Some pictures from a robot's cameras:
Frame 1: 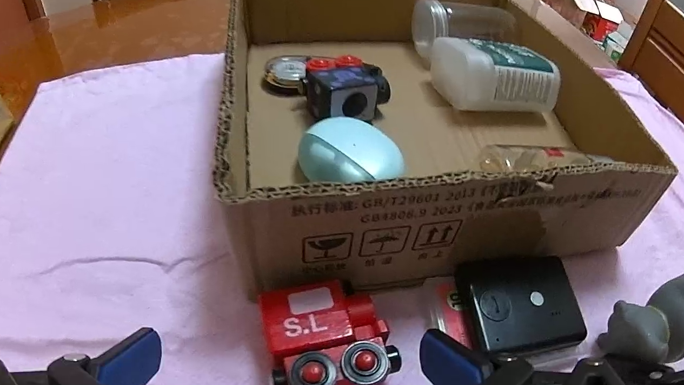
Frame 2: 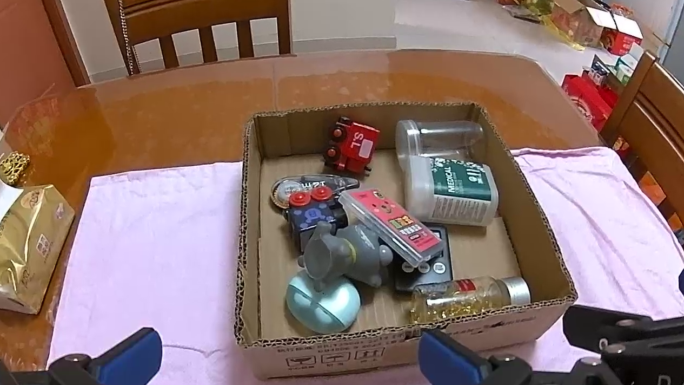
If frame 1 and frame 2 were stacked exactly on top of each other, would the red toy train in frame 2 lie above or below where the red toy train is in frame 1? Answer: above
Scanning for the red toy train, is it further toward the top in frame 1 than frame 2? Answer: no
